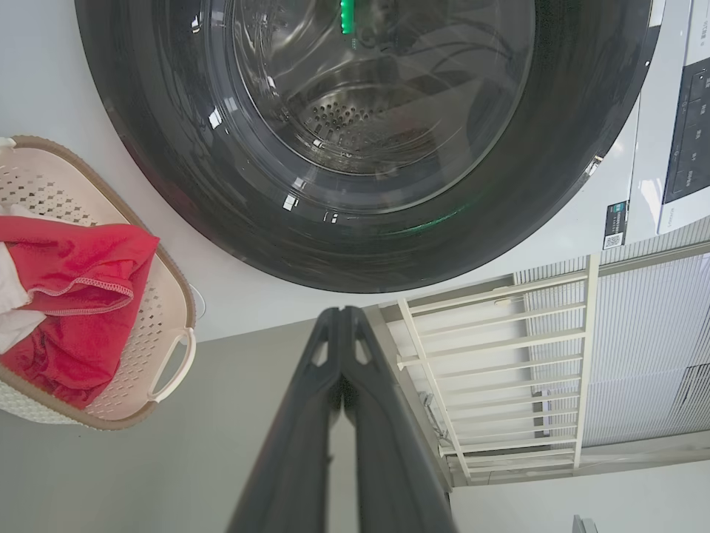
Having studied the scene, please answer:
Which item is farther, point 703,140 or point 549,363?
point 549,363

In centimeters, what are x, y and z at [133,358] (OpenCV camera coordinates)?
(-31.5, 13.1, 49.3)

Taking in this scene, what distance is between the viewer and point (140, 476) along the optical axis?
513mm

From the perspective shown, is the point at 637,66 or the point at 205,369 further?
the point at 205,369

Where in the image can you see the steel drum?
(349, 118)

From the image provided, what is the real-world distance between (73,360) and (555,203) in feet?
1.90

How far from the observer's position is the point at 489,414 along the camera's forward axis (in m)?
2.23

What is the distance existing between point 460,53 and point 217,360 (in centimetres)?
68.2

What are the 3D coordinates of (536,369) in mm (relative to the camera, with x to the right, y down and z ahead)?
(979, 555, 1940)

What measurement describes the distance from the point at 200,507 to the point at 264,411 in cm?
28.7

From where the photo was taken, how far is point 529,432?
2.31 m

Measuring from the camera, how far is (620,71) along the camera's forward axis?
0.30 meters

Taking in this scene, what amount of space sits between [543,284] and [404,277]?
1.41m

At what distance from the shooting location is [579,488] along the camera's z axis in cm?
238.3

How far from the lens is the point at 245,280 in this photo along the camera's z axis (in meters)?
0.49

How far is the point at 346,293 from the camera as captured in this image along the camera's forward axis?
1.531 ft

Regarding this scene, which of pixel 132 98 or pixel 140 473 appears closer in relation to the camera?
pixel 132 98

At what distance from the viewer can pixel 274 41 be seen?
360 mm
